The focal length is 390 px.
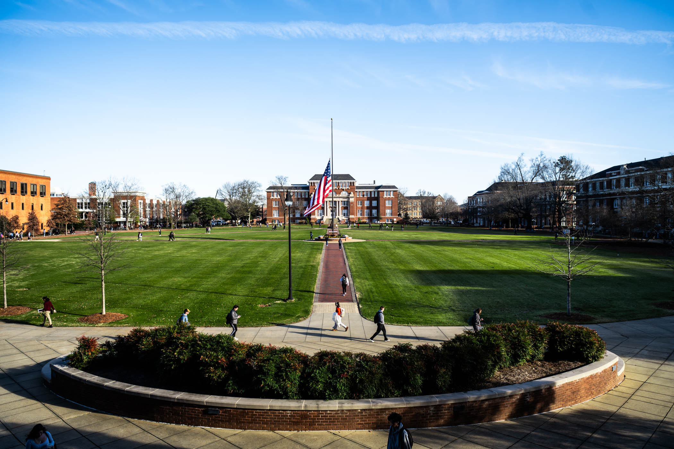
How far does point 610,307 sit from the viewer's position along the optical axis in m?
22.4

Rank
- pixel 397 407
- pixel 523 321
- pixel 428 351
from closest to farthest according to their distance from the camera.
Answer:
1. pixel 397 407
2. pixel 428 351
3. pixel 523 321

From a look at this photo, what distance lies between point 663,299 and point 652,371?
15.7 metres

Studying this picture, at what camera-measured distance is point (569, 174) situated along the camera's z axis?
77312mm

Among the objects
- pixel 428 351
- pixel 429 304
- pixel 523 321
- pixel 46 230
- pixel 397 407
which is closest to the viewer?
pixel 397 407

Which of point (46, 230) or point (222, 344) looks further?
point (46, 230)

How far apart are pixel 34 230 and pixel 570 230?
102567 mm

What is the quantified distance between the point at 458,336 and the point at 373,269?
869 inches

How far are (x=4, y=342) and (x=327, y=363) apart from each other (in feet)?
49.1

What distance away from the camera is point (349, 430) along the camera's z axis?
8.68 m

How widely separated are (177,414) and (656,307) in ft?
85.3

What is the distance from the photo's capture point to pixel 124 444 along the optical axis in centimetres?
813

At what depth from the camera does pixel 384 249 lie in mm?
46344

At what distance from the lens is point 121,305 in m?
22.0

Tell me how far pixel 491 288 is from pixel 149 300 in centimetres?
2221

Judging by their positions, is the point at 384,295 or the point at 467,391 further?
the point at 384,295

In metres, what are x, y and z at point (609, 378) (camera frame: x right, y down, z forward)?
(7.93, 4.48, 11.30)

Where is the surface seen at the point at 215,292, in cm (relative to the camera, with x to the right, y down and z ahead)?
(-782, 441, 2498)

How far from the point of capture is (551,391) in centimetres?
982

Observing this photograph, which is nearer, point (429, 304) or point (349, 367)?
point (349, 367)

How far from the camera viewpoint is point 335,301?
932 inches

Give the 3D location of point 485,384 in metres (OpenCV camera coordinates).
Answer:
(3.98, 4.28, 10.38)

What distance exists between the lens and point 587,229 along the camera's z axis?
7012 centimetres
